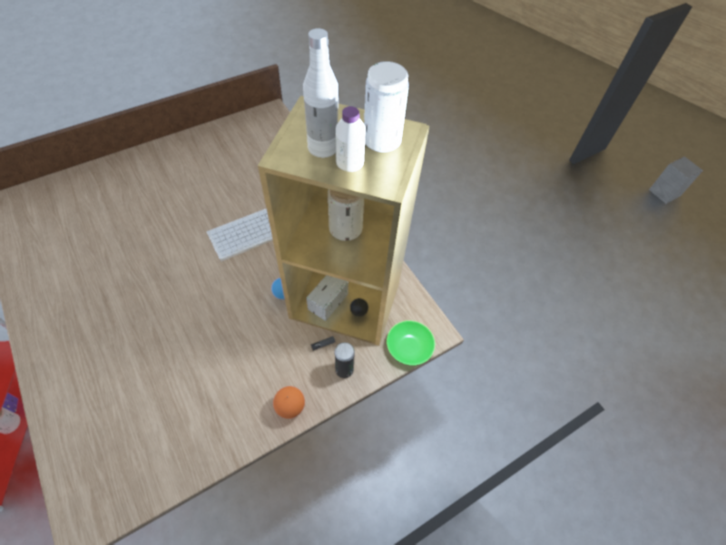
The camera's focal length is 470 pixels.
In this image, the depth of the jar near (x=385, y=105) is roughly 3 ft.
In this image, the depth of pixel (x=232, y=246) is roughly 5 ft.
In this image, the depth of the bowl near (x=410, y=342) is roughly 5 ft.
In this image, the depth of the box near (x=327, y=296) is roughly 5 ft.
